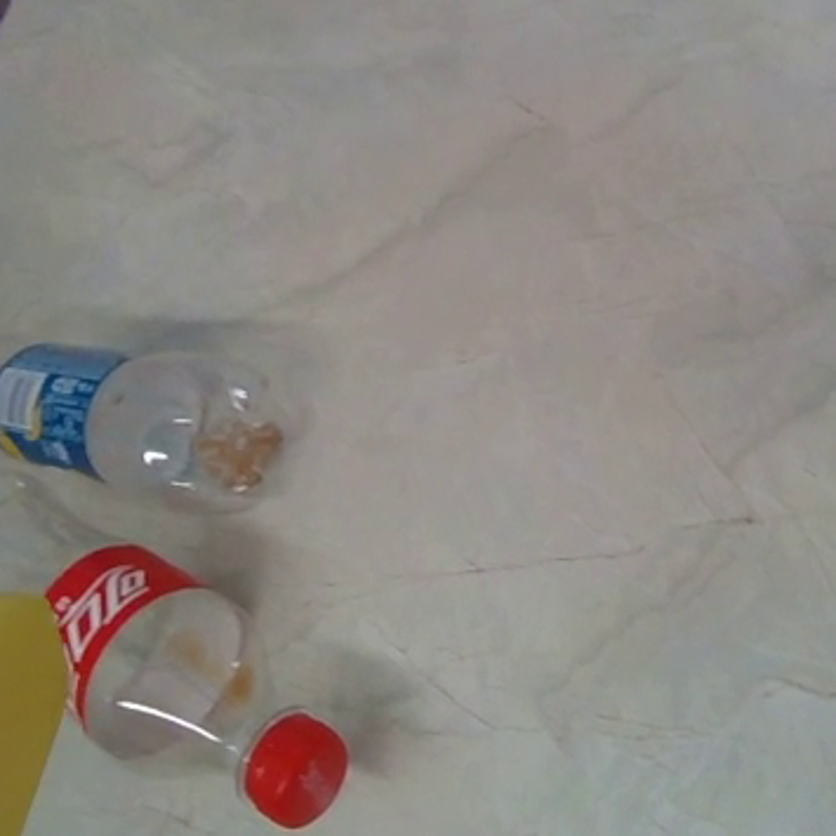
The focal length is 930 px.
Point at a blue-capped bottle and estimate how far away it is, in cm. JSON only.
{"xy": [173, 425], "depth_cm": 34.8}
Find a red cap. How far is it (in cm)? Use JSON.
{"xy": [297, 757], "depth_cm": 27.9}
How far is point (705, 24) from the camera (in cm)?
37.0
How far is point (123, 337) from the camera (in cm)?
47.6
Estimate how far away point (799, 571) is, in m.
0.27
